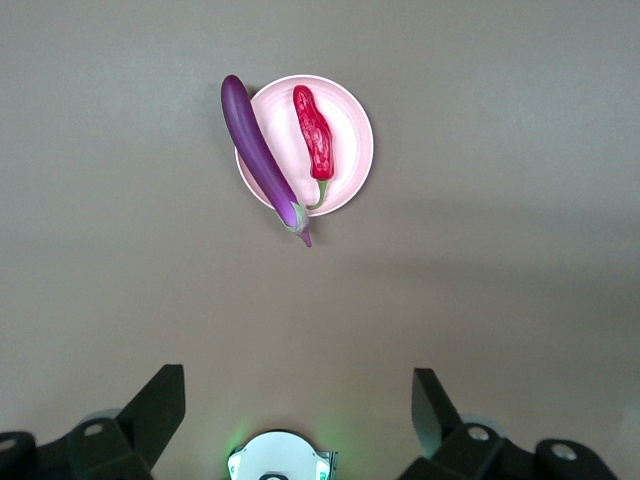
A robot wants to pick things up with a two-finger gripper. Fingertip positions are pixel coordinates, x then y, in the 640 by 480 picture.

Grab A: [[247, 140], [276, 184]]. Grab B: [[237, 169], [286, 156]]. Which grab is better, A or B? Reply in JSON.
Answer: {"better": "B", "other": "too_narrow"}

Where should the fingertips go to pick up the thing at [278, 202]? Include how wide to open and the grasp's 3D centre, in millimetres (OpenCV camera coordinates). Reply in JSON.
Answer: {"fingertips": [[248, 178], [285, 160]], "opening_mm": 60, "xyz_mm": [-81, -107, 556]}

